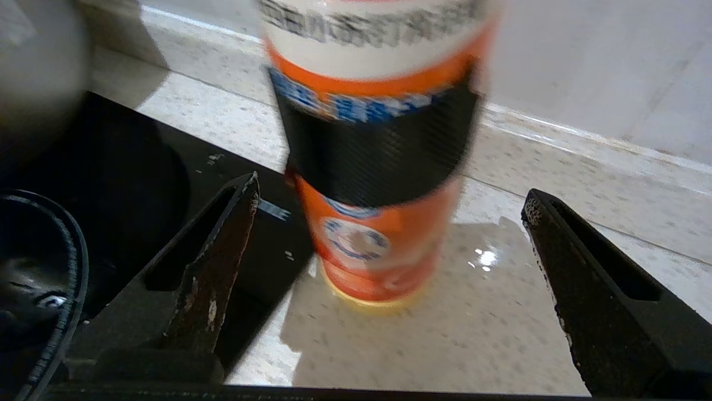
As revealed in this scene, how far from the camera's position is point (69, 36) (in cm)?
21.6

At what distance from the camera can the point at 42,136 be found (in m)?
0.214

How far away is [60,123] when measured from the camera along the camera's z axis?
222 millimetres

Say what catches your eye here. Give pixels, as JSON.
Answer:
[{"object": "upright orange bottle", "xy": [379, 150]}]

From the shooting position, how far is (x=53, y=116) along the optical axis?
215 mm

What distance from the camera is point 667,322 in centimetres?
6.4

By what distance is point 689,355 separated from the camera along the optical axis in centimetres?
6.0
